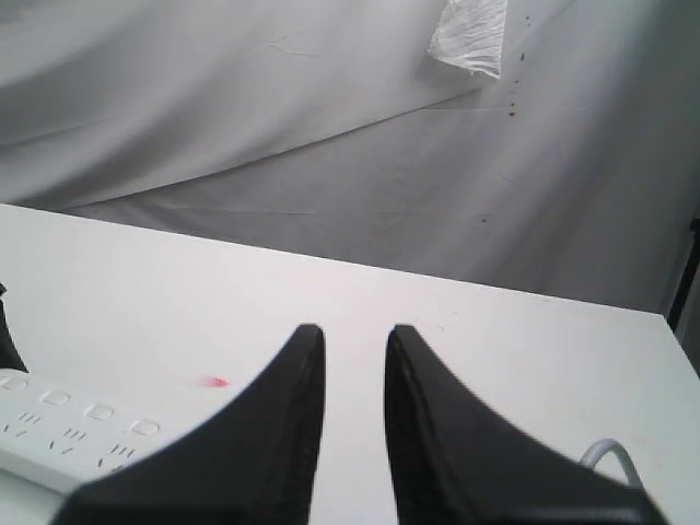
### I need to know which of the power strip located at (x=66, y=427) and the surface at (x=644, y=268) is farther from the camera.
the surface at (x=644, y=268)

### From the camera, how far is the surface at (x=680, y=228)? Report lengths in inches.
approximately 48.8 inches

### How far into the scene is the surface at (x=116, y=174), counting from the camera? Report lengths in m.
approximately 1.354 meters

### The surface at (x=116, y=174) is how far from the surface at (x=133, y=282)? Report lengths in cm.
approximately 79.3 centimeters

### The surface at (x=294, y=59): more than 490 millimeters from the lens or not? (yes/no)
yes

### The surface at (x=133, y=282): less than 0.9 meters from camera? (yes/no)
yes

